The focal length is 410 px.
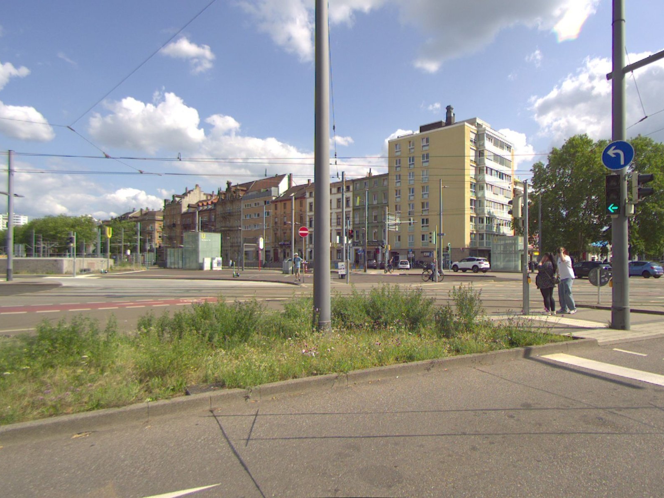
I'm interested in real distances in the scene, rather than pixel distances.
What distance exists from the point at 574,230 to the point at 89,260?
66.1 meters

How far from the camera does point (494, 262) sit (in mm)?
49335

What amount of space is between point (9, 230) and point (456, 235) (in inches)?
2214

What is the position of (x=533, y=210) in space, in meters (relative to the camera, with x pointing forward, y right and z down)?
(62.42, 31.73, -5.86)

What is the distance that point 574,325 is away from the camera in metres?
8.23

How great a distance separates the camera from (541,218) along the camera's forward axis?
59.0 metres

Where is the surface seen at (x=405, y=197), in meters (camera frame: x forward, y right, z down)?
(72.78, 13.35, -8.87)

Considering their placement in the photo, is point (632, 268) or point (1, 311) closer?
point (1, 311)

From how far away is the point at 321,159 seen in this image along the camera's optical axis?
6730mm

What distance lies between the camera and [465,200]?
65.4 meters

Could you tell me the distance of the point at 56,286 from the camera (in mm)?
19712

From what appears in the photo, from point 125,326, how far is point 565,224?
254 feet

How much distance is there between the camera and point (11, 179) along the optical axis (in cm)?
2464

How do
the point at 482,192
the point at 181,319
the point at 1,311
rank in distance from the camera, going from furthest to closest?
the point at 482,192 → the point at 1,311 → the point at 181,319

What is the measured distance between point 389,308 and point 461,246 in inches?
2379

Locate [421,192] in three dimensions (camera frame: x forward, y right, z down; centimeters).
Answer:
(7065, 1571, -948)

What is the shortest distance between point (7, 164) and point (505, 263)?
46445 millimetres

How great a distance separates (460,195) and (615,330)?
60190 millimetres

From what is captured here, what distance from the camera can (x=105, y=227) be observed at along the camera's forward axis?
44.0m

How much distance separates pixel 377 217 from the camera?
255ft

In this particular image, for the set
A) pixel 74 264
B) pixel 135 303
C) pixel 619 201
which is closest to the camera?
pixel 135 303

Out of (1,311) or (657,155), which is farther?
(657,155)

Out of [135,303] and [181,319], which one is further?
[135,303]
